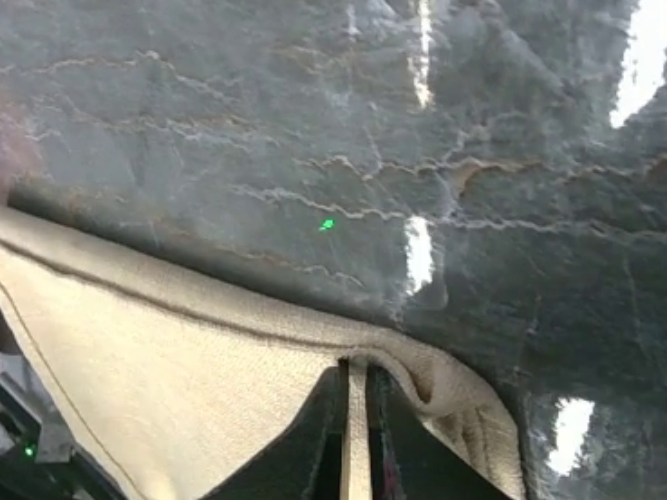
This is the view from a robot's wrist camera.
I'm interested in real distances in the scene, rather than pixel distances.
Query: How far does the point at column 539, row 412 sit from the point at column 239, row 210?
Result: 7.9 cm
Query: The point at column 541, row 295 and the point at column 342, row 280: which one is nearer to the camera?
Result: the point at column 541, row 295
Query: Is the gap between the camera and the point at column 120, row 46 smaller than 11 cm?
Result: no
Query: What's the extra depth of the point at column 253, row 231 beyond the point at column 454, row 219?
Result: 4.8 cm
